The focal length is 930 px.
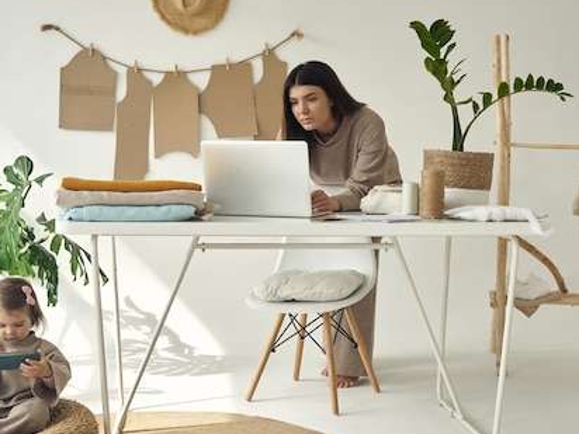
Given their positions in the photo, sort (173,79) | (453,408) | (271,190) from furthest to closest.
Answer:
(173,79), (453,408), (271,190)

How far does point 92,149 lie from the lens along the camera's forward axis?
3.94 meters

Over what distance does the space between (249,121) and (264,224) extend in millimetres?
1642

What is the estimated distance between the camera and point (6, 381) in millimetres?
2411

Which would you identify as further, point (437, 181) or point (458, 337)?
point (458, 337)

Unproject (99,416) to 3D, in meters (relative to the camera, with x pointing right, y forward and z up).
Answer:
(-0.60, 2.95, -0.63)

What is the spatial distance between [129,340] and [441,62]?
201 centimetres

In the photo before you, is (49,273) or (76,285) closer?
(49,273)

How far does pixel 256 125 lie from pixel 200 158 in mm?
275

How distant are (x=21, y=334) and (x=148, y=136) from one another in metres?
1.67

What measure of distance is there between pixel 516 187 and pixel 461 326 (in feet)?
2.15

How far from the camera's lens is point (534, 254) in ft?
12.0

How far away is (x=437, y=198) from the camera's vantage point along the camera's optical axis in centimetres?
250

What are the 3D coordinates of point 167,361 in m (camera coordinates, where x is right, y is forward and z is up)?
(-0.50, 3.83, -0.60)

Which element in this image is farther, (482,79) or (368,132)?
(482,79)

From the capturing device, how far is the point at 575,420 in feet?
9.89

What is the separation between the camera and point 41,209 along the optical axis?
155 inches

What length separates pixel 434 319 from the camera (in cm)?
407

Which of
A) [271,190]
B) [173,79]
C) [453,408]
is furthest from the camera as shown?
[173,79]

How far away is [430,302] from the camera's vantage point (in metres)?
4.12

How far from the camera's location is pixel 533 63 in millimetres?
4041

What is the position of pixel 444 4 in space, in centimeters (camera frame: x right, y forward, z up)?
(66, 400, 91)

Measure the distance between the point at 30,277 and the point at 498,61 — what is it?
198cm
